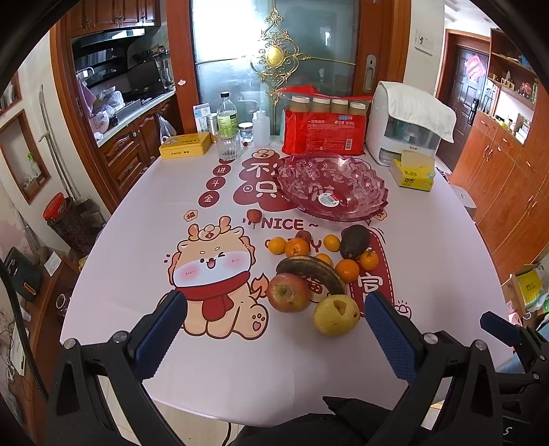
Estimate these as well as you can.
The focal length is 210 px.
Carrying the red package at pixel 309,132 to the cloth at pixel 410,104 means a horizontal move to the right in the frame.
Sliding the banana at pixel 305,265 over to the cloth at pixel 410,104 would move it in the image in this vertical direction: up.
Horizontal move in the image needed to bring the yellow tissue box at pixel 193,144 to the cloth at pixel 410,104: right.
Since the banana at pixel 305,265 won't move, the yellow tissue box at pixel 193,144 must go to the right in the image to meet it.
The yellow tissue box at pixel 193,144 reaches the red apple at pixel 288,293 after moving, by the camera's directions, 30.3 centimetres right, 40.0 centimetres down and 34.8 centimetres back.
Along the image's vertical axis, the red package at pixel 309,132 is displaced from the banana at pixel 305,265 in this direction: up.
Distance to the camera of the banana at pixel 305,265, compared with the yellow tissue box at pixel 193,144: closer.
